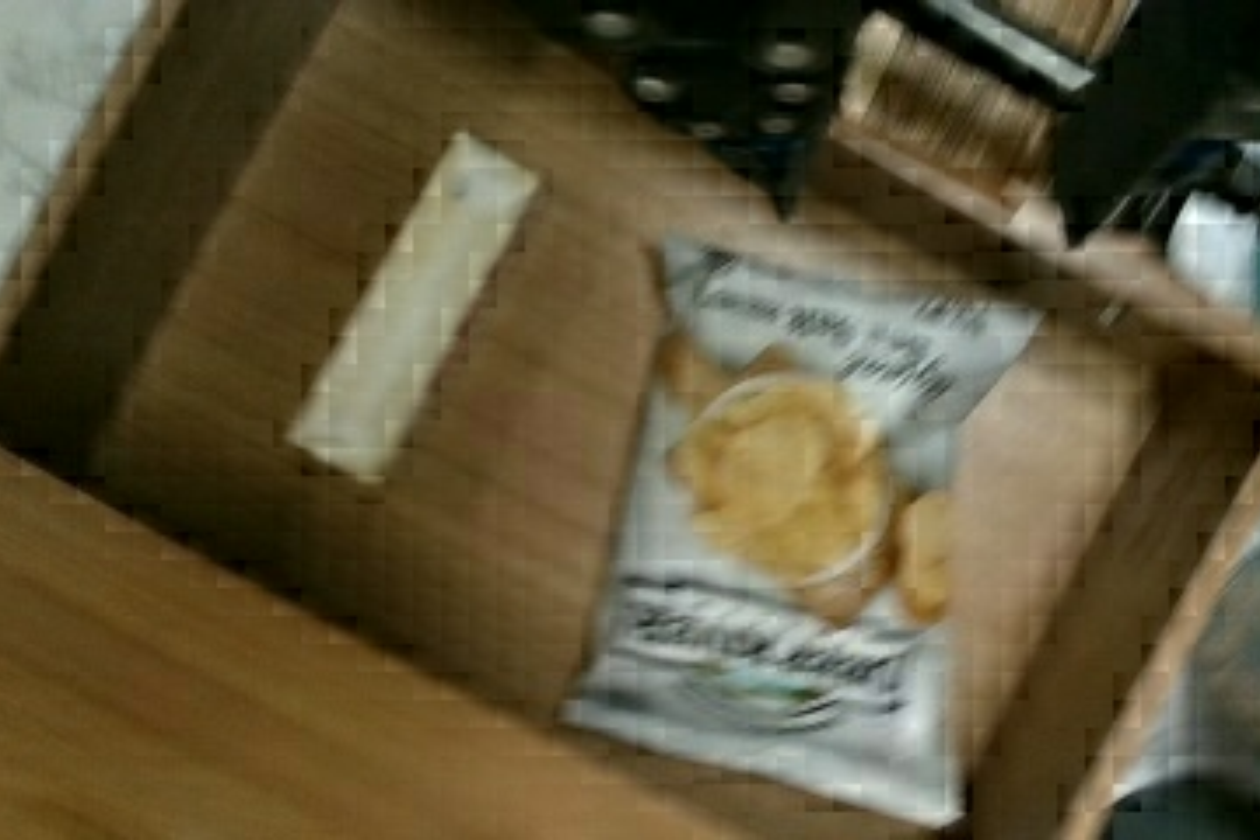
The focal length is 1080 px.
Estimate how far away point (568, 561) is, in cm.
39.1
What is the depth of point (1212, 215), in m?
0.414
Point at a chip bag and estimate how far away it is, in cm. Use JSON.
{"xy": [771, 652], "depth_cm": 35.6}
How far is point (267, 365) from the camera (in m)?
0.389
